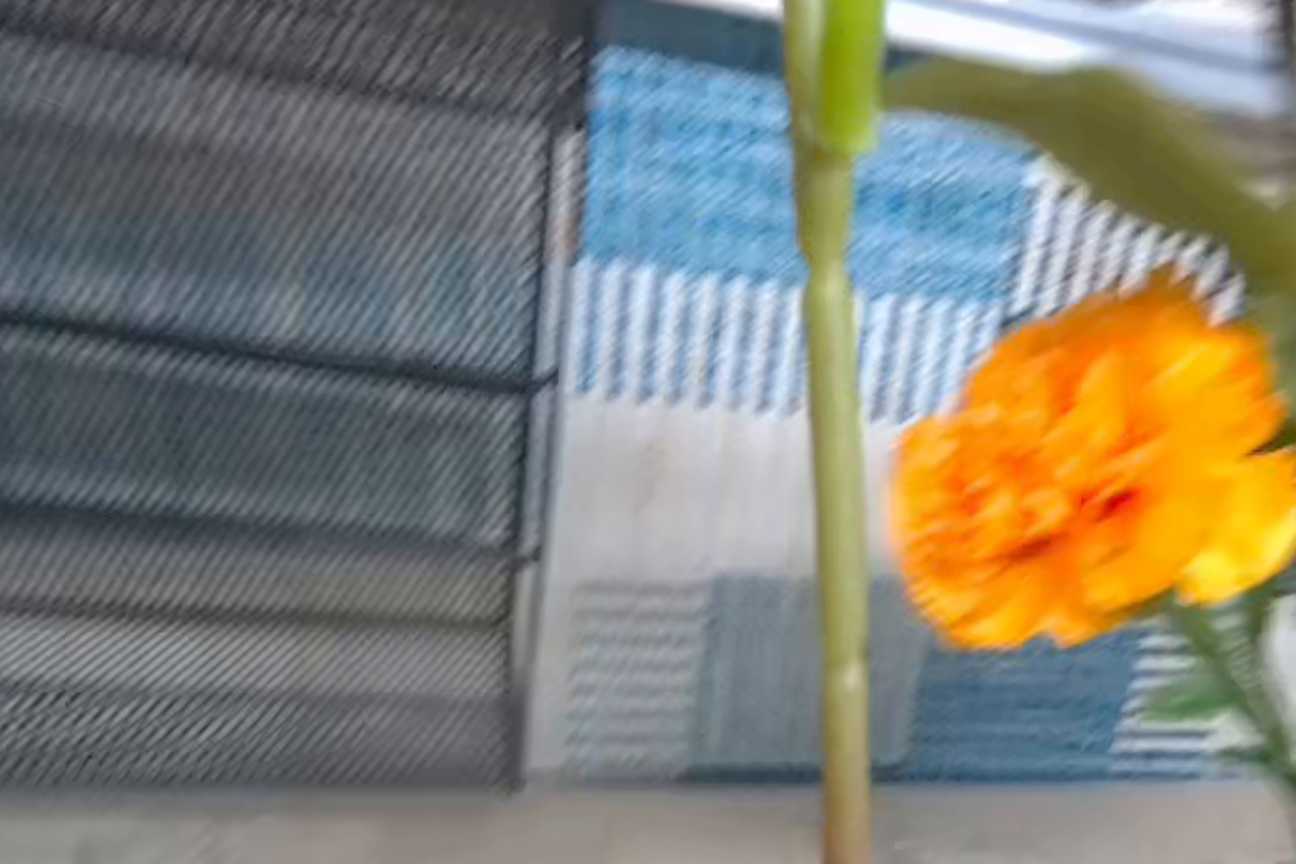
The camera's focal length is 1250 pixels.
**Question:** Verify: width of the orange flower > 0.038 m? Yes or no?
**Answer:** Yes.

